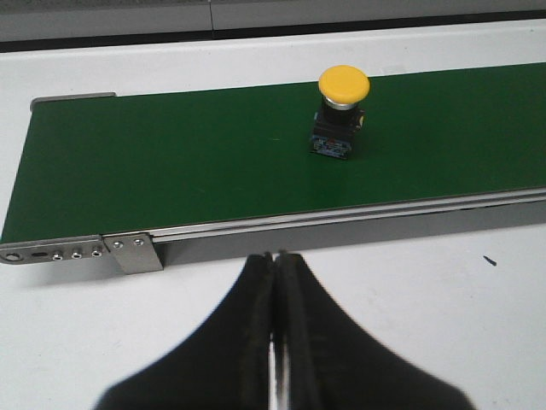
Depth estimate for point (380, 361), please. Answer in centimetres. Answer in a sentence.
Relative to the camera, point (380, 361) sits at a depth of 6.5 cm.

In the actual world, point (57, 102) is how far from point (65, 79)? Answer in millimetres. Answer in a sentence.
The straight-line distance between point (57, 102) and point (65, 79) is 138 mm.

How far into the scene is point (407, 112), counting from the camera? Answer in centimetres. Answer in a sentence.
Point (407, 112) sits 39.5 cm from the camera.

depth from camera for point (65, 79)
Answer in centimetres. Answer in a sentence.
The depth of point (65, 79) is 51.2 cm.

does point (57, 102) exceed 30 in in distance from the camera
No.

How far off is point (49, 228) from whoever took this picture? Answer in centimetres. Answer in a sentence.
Relative to the camera, point (49, 228) sits at a depth of 32.1 cm.

